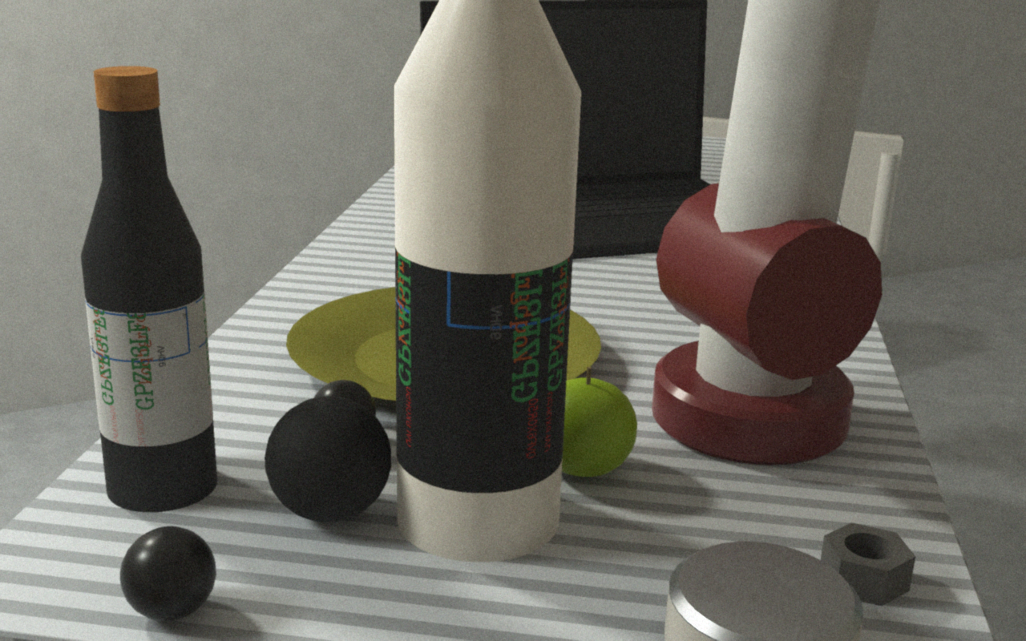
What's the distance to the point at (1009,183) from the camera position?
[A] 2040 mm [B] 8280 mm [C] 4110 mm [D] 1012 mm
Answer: [C] 4110 mm
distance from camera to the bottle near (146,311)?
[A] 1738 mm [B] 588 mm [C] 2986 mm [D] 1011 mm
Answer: [B] 588 mm
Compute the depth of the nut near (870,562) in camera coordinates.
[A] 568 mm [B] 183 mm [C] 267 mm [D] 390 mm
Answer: [A] 568 mm
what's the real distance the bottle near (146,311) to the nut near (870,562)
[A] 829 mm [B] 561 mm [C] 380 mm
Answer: [C] 380 mm
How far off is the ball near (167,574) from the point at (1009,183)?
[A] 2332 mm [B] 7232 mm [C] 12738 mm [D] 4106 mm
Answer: [D] 4106 mm
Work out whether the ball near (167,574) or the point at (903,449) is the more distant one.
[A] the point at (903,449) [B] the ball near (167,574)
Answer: [A] the point at (903,449)
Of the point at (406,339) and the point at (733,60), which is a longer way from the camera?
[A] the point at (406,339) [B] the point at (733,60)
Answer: [B] the point at (733,60)
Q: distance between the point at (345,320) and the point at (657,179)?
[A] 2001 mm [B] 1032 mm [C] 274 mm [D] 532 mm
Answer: [D] 532 mm
